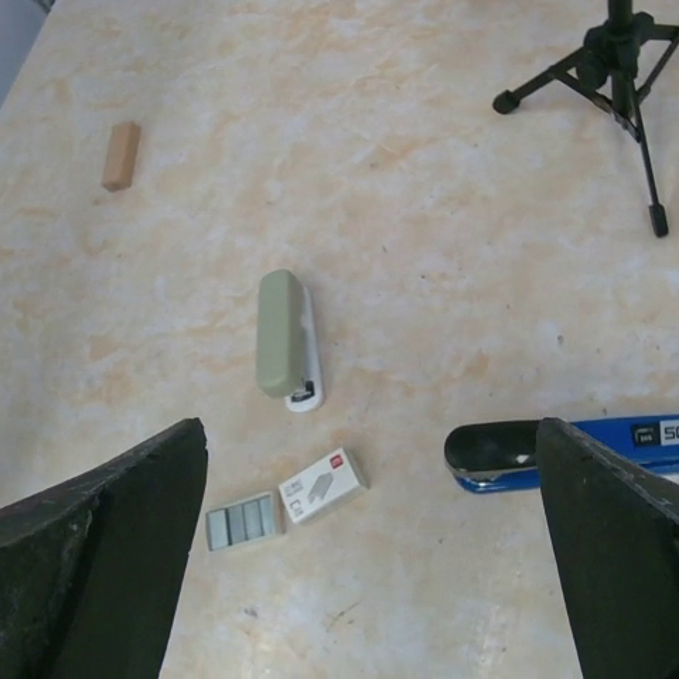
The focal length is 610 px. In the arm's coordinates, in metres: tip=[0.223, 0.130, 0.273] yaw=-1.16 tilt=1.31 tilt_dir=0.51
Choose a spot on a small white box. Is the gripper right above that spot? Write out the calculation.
Small white box: pixel (321, 485)
Spot straight below the gripper: (523, 544)
Gap right in the image ≈ -0.130 m
Gap up in the image ≈ 0.041 m
Image right, in the arm's axes = (cos(yaw), sin(yaw)) = (cos(-1.16), sin(-1.16)) = (0.399, -0.917)
Image up, in the arm's axes = (-sin(yaw), cos(yaw)) = (0.917, 0.399)
Move = gap right × image right + gap up × image up = -0.130 × (0.399, -0.917) + 0.041 × (0.917, 0.399) = (-0.014, 0.136) m
Goal = tip + move = (0.223, 0.130) + (-0.014, 0.136) = (0.209, 0.266) m
Length of the move = √((-0.014)² + 0.136²) = 0.137 m
Lined up (within 0.02 m)? 0.137 ≥ 0.02, so no
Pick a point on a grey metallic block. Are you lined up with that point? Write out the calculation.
Grey metallic block: pixel (244, 522)
Spot straight below the gripper: (523, 544)
Gap right in the image ≈ -0.197 m
Gap up in the image ≈ 0.021 m
Image right, in the arm's axes = (cos(yaw), sin(yaw)) = (cos(-1.16), sin(-1.16)) = (0.399, -0.917)
Image up, in the arm's axes = (-sin(yaw), cos(yaw)) = (0.917, 0.399)
Move = gap right × image right + gap up × image up = -0.197 × (0.399, -0.917) + 0.021 × (0.917, 0.399) = (-0.059, 0.189) m
Goal = tip + move = (0.223, 0.130) + (-0.059, 0.189) = (0.164, 0.319) m
Length of the move = √((-0.059)² + 0.189²) = 0.198 m
Lined up (within 0.02 m)? 0.198 ≥ 0.02, so no
